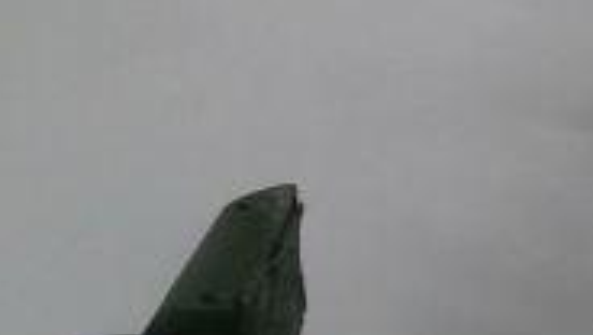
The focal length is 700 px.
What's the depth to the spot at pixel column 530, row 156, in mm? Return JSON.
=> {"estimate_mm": 168}
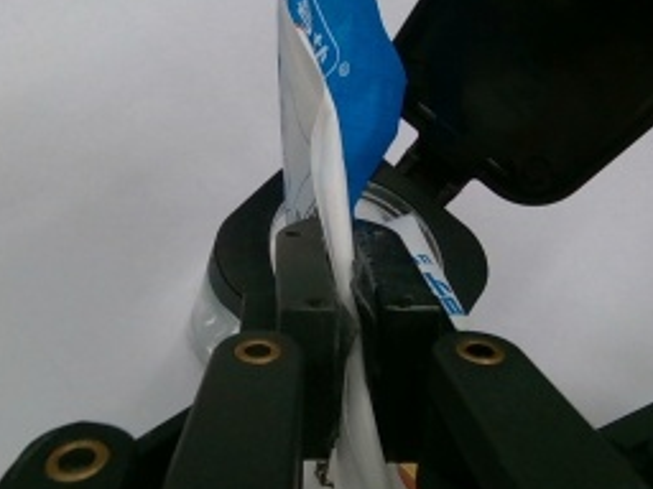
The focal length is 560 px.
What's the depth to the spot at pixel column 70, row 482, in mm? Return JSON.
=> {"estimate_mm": 53}
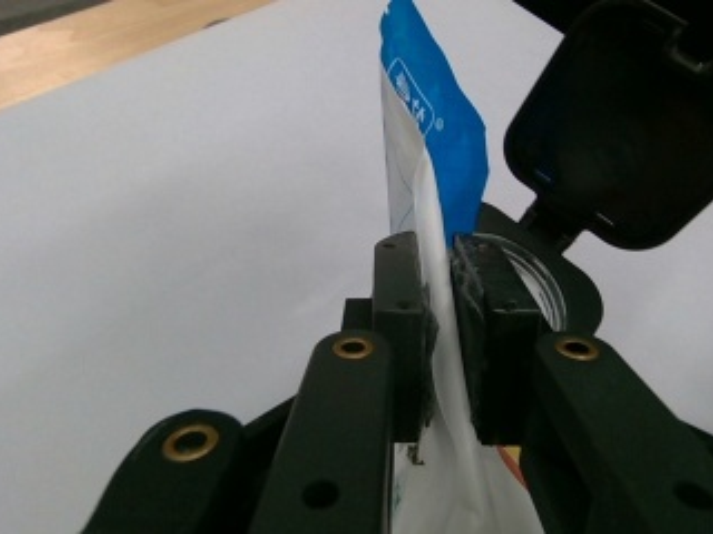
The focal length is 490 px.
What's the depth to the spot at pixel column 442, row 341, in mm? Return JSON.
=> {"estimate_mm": 89}
